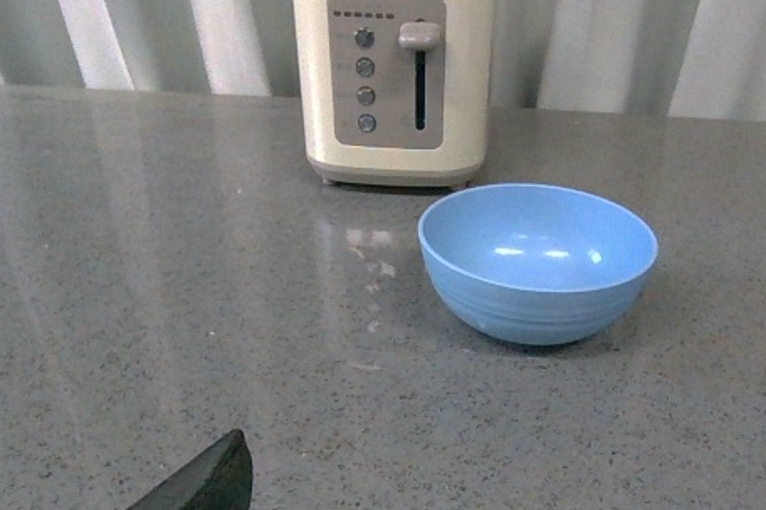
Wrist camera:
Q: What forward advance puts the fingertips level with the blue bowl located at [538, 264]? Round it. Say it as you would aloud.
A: thirty-two centimetres
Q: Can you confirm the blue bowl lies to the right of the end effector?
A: yes
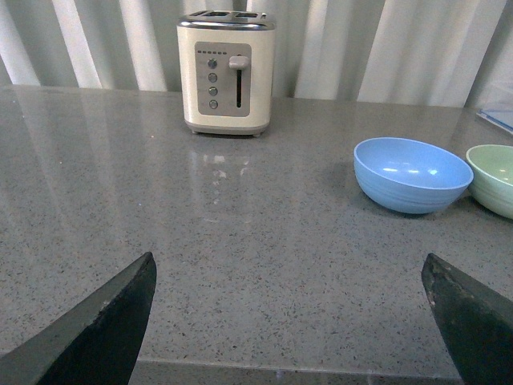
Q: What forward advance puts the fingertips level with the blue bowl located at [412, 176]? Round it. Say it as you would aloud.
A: thirty-one centimetres
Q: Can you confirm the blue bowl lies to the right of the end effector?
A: yes
